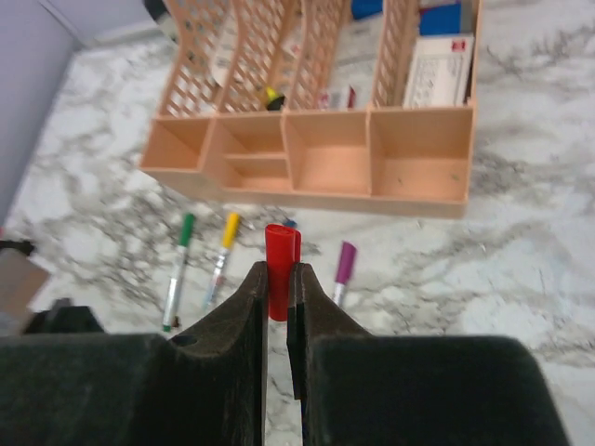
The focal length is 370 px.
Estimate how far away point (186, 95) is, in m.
0.439
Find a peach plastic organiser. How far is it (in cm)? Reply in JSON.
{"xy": [385, 158], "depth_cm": 37.6}
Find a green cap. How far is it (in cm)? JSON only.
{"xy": [189, 218], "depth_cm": 44.6}
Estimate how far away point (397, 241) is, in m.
0.356
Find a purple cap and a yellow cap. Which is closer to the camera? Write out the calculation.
Purple cap: at (348, 250), depth ≈ 36.0 cm
Yellow cap: at (234, 217), depth ≈ 42.1 cm
Compare the depths: 36.0 < 42.1
Answer: purple cap
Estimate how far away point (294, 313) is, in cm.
9.3
